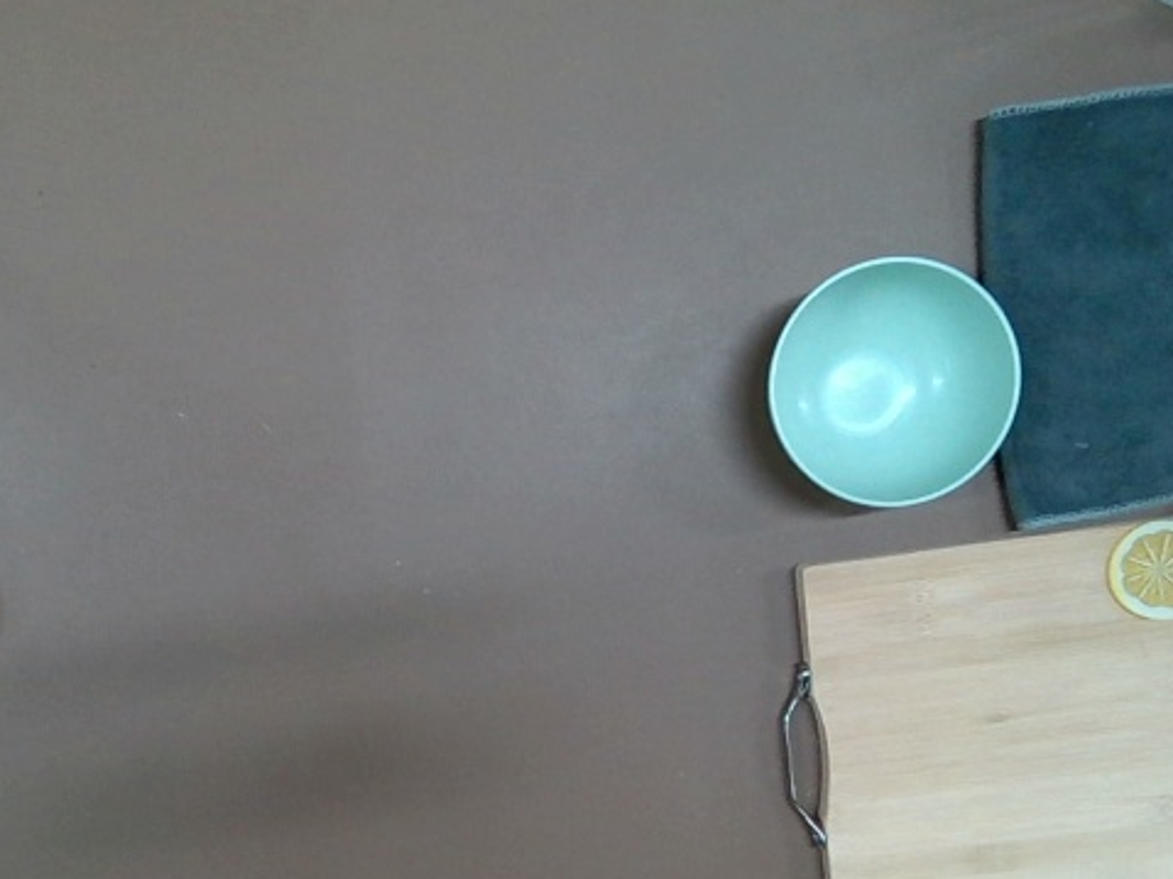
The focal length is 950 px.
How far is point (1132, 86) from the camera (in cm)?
53.8
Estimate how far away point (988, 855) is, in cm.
57.7
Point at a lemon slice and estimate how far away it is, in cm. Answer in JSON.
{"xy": [1161, 561], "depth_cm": 54.9}
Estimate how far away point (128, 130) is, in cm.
57.3
